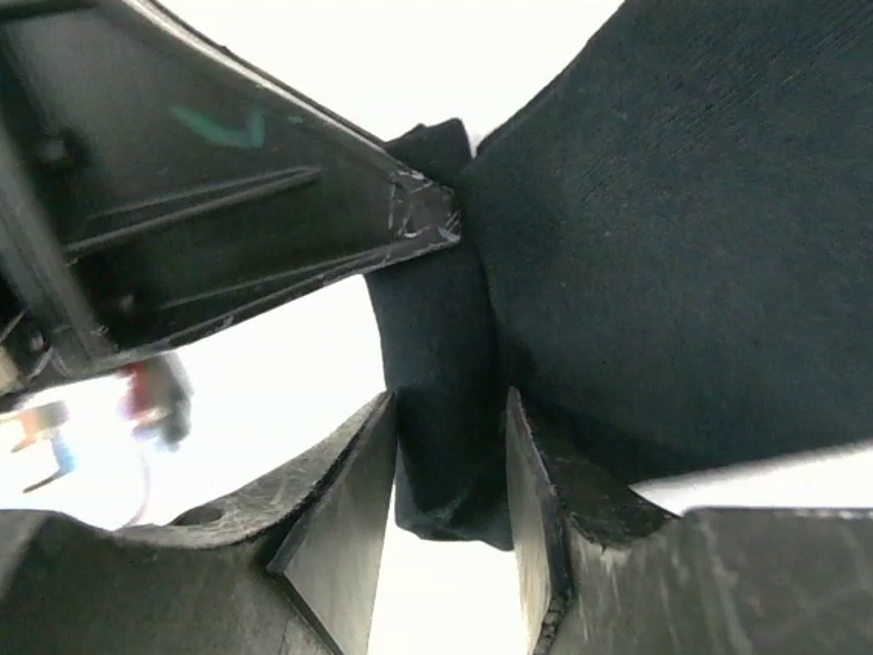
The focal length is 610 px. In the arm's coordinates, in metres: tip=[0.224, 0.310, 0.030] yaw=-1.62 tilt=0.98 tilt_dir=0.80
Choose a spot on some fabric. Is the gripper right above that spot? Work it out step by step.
Fabric: pixel (698, 267)
Where the gripper would land: (452, 408)
Gap right in the image ≈ 0.051 m
Gap up in the image ≈ 0.041 m
Image right, in the arm's axes = (cos(yaw), sin(yaw)) = (cos(-1.62), sin(-1.62)) = (-0.049, -0.999)
Image up, in the arm's axes = (-sin(yaw), cos(yaw)) = (0.999, -0.049)
Move = gap right · image right + gap up · image up = 0.051 · (-0.049, -0.999) + 0.041 · (0.999, -0.049) = (0.038, -0.053) m
Goal = tip + move = (0.224, 0.310) + (0.038, -0.053) = (0.262, 0.257) m
Distance to move = √(0.038² + (-0.053)²) = 0.065 m
Lined up (within 0.02 m)? 0.065 ≥ 0.02, so no
